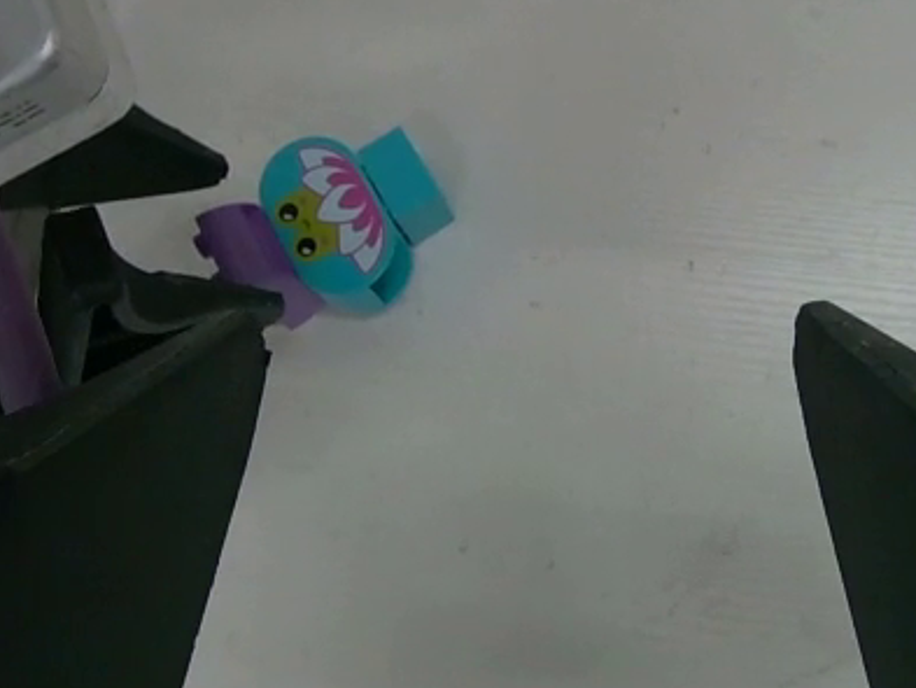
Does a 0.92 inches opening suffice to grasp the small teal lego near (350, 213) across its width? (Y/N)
N
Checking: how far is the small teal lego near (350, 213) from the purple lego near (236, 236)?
approximately 1.5 inches
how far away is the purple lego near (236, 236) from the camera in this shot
approximately 12.3 inches
